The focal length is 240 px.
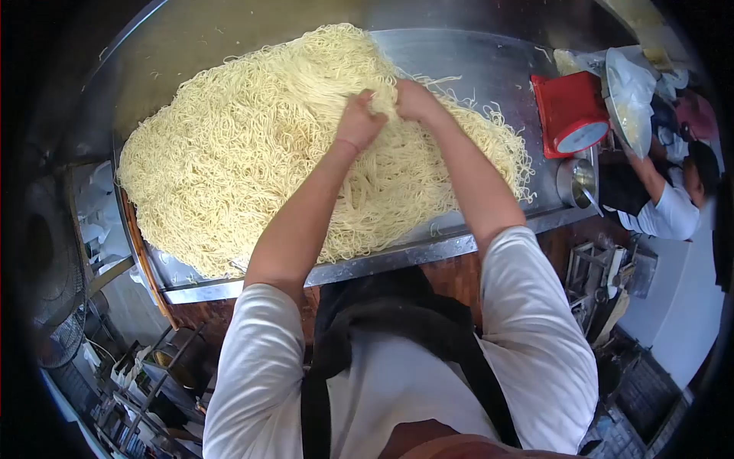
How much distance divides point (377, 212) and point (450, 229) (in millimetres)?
205

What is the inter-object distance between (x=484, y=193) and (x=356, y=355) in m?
0.290

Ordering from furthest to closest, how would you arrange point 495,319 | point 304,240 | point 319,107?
1. point 319,107
2. point 304,240
3. point 495,319

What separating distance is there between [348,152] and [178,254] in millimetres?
599

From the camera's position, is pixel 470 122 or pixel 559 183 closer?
pixel 470 122

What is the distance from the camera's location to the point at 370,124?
0.369m

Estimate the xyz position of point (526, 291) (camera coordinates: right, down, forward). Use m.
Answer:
(0.176, 0.068, 0.223)

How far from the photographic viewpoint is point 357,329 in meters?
0.302

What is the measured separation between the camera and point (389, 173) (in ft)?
1.535

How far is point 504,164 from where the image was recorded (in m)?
0.517

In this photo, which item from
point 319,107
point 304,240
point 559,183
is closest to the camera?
point 304,240

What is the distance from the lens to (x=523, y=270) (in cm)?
24.5

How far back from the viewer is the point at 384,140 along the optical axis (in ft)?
1.395

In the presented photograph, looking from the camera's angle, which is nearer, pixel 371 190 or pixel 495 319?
pixel 495 319

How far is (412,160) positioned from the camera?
465 mm

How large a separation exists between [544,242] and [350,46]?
7.152 feet

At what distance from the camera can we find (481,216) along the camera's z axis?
13.42 inches

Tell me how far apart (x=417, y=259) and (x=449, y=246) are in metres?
0.087

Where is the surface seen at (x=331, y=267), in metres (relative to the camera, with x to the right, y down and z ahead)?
(-0.101, 0.086, 0.565)

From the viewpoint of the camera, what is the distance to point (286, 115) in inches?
17.33

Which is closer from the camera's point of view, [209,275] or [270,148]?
[270,148]

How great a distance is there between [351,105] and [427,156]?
186mm

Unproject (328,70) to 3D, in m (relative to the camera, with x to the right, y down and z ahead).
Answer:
(-0.088, -0.318, 0.380)
